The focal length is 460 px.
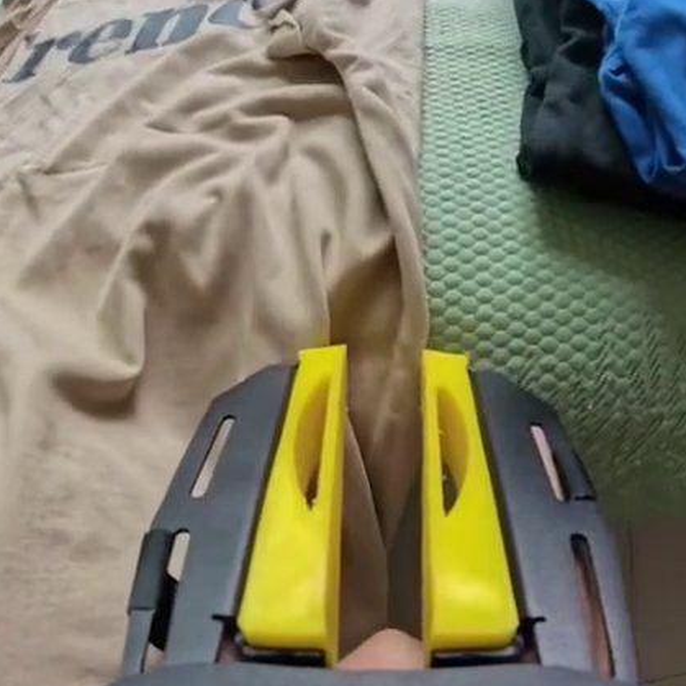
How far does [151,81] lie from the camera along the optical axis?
0.272m

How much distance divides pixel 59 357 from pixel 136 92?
0.629ft

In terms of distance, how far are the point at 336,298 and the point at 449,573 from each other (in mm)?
133

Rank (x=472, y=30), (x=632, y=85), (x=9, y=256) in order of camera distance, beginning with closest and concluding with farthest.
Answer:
(x=632, y=85)
(x=9, y=256)
(x=472, y=30)

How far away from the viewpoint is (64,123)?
26.8cm

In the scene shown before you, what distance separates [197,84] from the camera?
0.263 meters

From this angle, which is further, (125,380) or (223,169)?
(223,169)

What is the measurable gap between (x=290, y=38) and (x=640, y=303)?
0.842 ft

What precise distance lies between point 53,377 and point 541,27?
1.020ft

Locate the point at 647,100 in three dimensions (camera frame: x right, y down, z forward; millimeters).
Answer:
(121, -102, 148)

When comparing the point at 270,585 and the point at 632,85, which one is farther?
the point at 632,85

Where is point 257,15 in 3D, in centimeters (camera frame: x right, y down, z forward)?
(-7.0, -24.7, 29.9)

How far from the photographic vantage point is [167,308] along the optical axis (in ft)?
0.636

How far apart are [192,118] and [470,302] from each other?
0.617 ft

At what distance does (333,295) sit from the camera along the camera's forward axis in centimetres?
18.3

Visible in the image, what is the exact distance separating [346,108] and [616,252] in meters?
0.158

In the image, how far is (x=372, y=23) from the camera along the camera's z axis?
10.67 inches

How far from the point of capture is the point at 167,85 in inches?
10.62

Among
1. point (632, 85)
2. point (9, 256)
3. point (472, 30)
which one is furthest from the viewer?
point (472, 30)

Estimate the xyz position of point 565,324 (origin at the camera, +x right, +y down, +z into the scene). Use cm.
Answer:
(9.2, -0.8, 17.6)

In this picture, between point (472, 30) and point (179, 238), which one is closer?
point (179, 238)

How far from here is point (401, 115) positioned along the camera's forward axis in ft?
0.730

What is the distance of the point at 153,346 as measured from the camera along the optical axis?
190 mm
